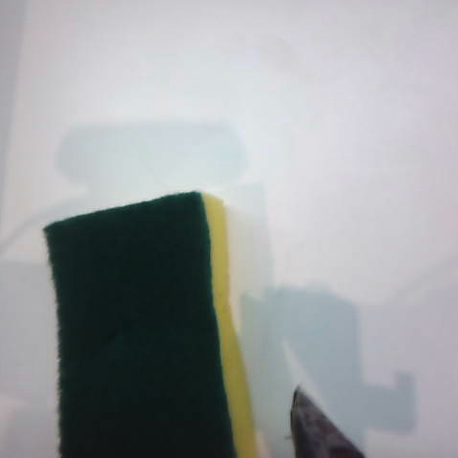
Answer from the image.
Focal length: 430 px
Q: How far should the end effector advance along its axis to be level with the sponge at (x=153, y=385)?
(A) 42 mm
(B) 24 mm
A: A
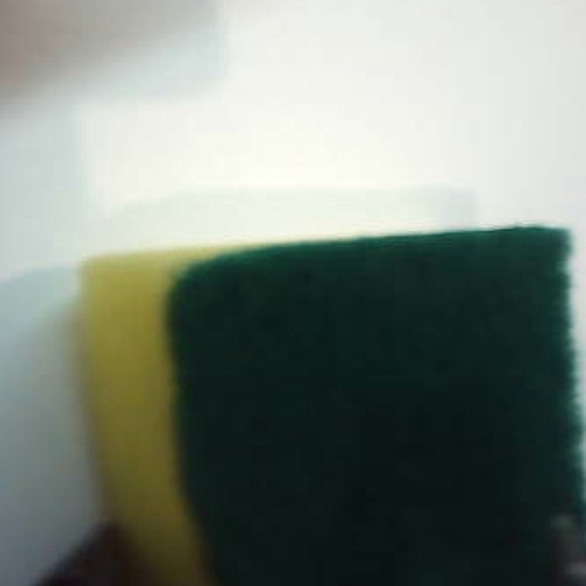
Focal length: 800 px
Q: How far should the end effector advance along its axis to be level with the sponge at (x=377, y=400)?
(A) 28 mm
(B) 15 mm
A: B
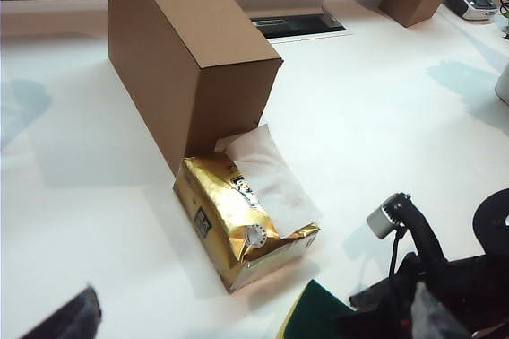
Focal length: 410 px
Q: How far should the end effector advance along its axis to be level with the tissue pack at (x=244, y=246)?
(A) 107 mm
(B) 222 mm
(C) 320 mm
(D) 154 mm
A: B
